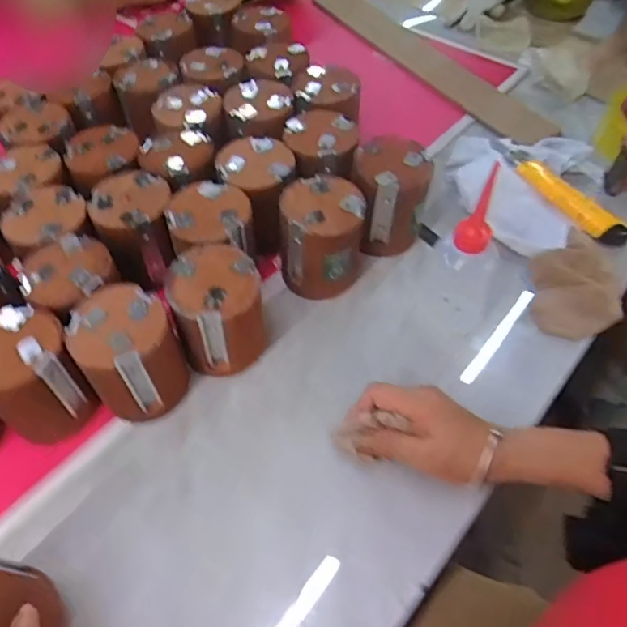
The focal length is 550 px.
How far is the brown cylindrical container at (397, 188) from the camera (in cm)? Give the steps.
Endpoints: (401, 137), (371, 256)
Real size ≈ 13.0 cm
Apparent size = √((401 - 371)² + (256 - 137)²) = 123 px
Distance = focal length · real size / apparent size = 550 · 13.0 / 123 = 58.1 cm
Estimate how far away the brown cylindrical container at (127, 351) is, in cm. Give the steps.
Endpoints: (91, 294), (171, 410)
Real size ≈ 12.0 cm
Apparent size = √((171 - 91)² + (410 - 294)²) = 141 px
Distance = focal length · real size / apparent size = 550 · 12.0 / 141 = 46.8 cm
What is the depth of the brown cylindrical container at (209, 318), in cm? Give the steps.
Endpoints: (216, 244), (216, 375)
Real size ≈ 11.9 cm
Apparent size = 375 - 244 = 131 px
Distance = focal length · real size / apparent size = 550 · 11.9 / 131 = 50.0 cm
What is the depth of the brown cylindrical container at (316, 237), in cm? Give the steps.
Endpoints: (322, 174), (322, 299)
Real size ≈ 12.3 cm
Apparent size = 299 - 174 = 125 px
Distance = focal length · real size / apparent size = 550 · 12.3 / 125 = 54.1 cm
